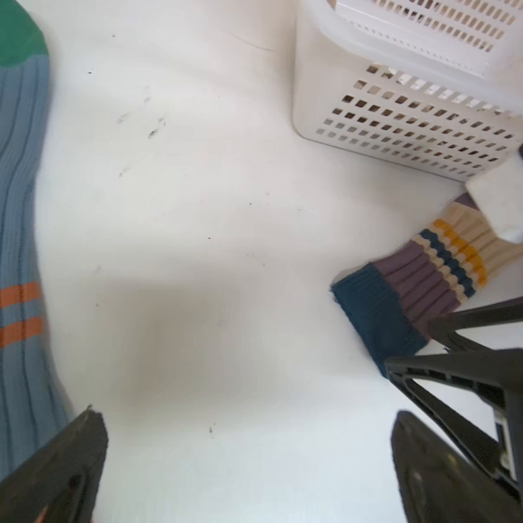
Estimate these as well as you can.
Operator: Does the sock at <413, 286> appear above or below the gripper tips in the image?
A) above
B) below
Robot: A)
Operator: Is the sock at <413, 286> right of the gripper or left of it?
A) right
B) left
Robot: A)
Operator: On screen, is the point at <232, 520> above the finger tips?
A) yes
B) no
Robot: B)
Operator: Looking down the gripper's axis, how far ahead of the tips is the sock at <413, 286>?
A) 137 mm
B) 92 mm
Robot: A)
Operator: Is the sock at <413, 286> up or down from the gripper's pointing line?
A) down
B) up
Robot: A)
